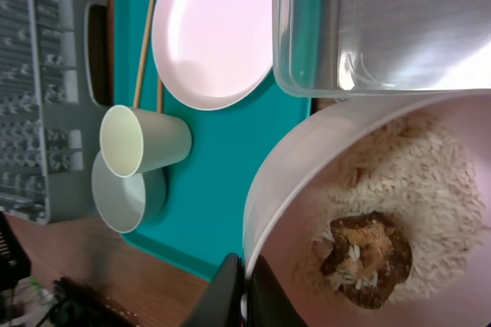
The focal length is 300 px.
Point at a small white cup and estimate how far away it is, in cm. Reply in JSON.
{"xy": [146, 136], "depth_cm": 29.9}
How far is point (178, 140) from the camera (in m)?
0.344
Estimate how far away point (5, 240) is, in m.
0.345
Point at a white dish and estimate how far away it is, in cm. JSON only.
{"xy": [130, 196], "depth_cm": 44.6}
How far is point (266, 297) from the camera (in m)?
0.065
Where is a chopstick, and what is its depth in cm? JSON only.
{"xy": [140, 75], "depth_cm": 41.0}
